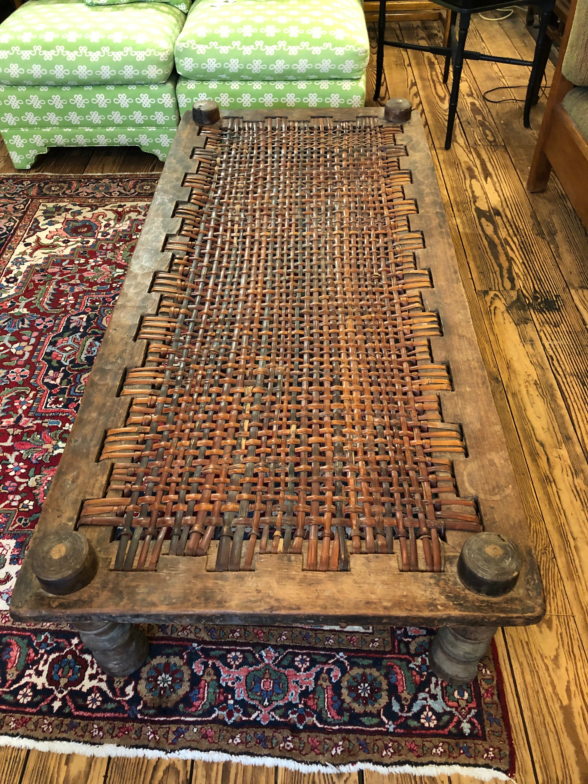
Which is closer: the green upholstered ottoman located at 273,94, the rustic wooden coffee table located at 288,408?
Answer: the rustic wooden coffee table
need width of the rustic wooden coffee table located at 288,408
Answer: 0.83 m
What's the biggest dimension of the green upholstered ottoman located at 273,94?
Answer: 0.68 m
